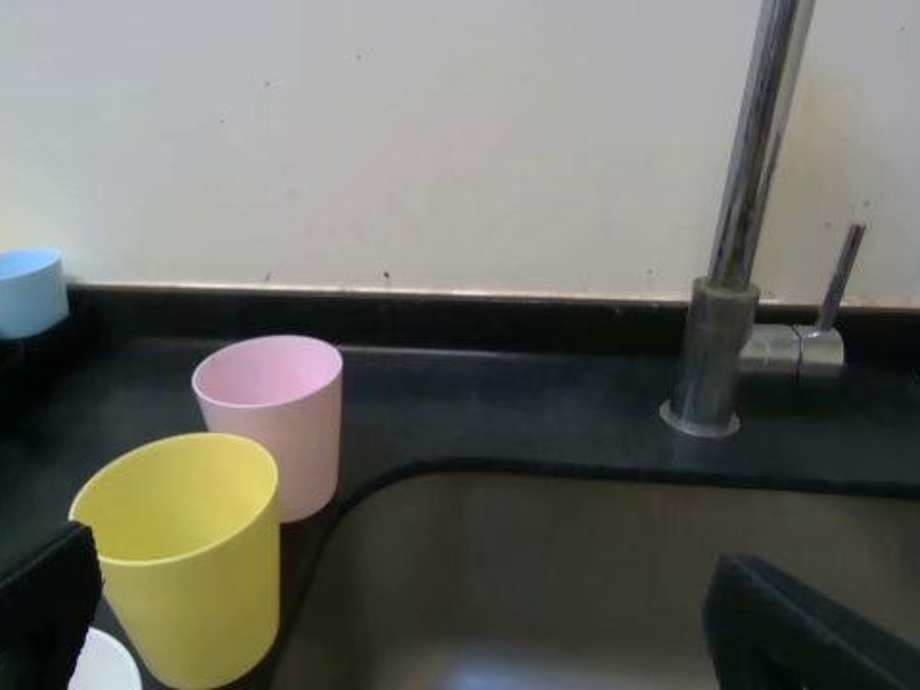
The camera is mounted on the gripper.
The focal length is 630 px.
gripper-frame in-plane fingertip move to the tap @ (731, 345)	right: 196mm; down: 105mm
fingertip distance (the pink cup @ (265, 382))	264mm
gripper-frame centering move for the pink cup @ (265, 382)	left: 81mm; down: 108mm
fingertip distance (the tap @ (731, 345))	349mm
